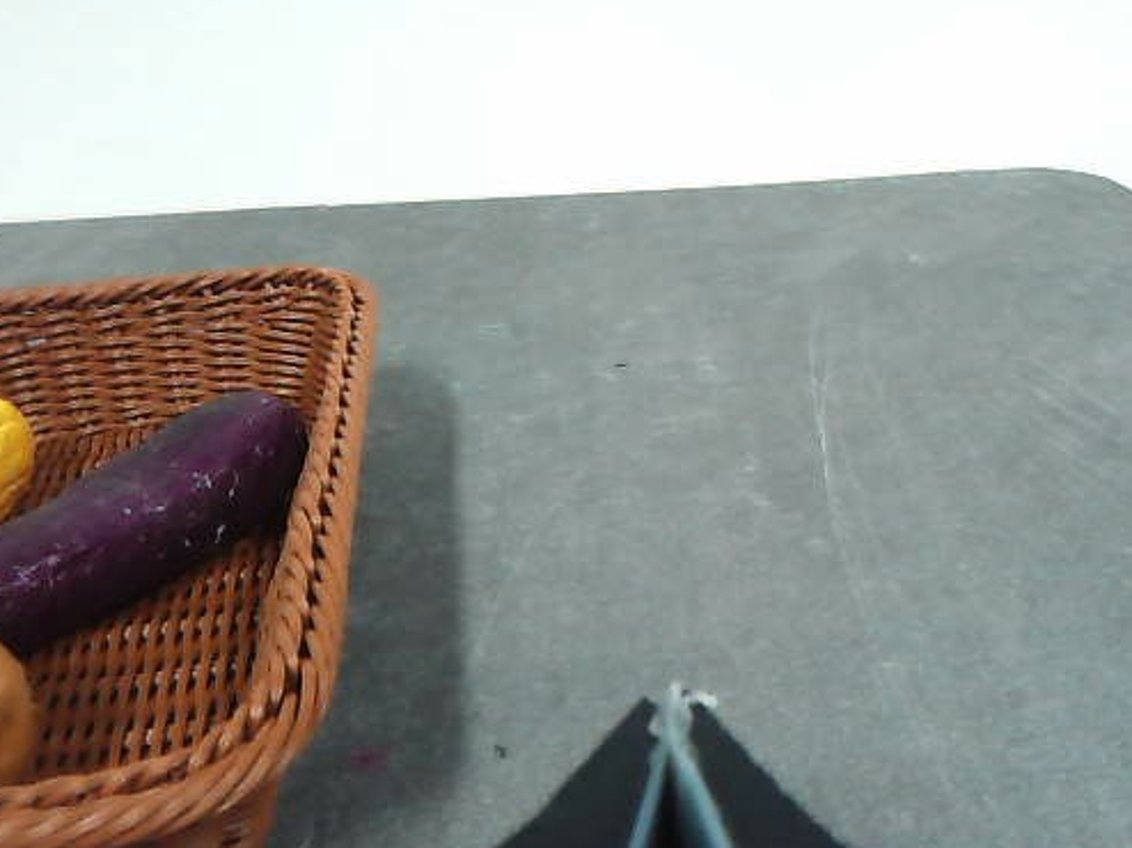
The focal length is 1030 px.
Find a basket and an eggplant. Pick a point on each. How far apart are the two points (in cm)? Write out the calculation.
Basket: at (182, 702), depth ≈ 28.5 cm
Eggplant: at (216, 473), depth ≈ 32.3 cm
Gap in the image plane ≈ 6.5 cm
Depth gap = 32.3 - 28.5 = 3.8 cm
Distance = √(gap in the image plane² + depth gap²) = √(6.5² + 3.8²) = 7.5 cm
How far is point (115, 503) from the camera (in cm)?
30.3
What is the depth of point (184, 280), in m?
0.401
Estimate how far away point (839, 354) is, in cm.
49.9
